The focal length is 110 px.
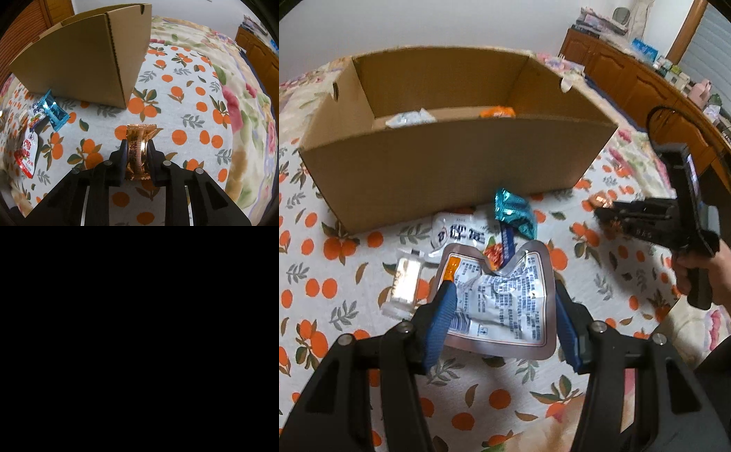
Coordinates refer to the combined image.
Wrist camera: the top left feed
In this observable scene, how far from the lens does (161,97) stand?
0.162 meters

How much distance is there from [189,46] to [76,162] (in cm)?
44.5

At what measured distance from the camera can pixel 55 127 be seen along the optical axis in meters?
0.138

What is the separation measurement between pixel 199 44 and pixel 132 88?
401 millimetres

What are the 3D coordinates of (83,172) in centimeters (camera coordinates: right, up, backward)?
(-4.0, -4.3, -6.5)

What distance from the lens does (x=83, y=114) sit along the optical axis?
15.3 cm

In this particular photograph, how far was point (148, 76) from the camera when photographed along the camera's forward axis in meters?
0.184

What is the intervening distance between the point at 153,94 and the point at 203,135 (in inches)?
3.84

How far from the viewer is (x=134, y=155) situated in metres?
0.111

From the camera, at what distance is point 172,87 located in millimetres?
171

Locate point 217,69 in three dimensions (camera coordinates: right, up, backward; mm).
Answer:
(234, 132, -221)

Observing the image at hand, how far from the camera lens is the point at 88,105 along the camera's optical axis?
0.160 meters

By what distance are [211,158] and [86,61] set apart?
186 millimetres

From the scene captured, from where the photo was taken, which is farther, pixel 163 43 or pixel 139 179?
pixel 163 43

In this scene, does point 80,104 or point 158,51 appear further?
point 158,51

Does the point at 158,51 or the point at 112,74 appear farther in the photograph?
the point at 158,51

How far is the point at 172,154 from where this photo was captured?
0.121 meters
